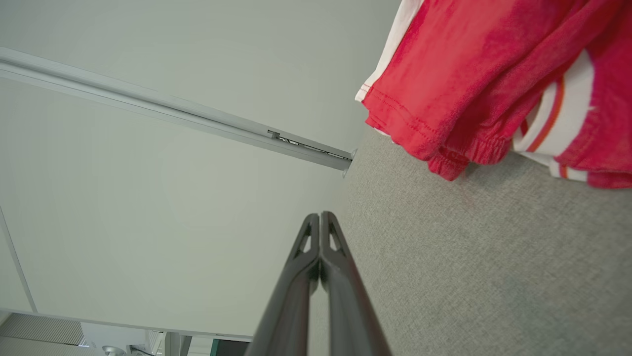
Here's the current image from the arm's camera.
Operator: Estimate how far from the lens point (583, 278) is. No need to be exact.
Robot: 102 mm
Operator: I want to know how far point (159, 28) is from the camera. No need to be exact.
Robot: 565 mm
Operator: What's the depth of point (244, 26) in this frame? No need to be exact.
Robot: 579 mm
Operator: is the camera less than 500 mm away from point (44, 313)
Robot: no
Operator: in the picture how much farther away point (252, 294) is than point (195, 18)
No need to be exact.
Robot: 413 mm
Operator: How far does the camera sit from point (73, 268)? No need to be exact.
Robot: 849 mm
